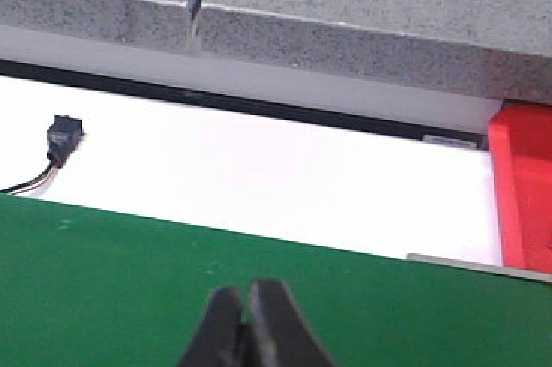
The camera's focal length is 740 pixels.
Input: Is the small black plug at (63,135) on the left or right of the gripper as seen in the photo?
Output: left
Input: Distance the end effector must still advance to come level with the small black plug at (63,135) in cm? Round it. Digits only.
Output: 38
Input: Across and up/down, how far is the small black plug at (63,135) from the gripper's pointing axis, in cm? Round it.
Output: 13 to the left / 10 down
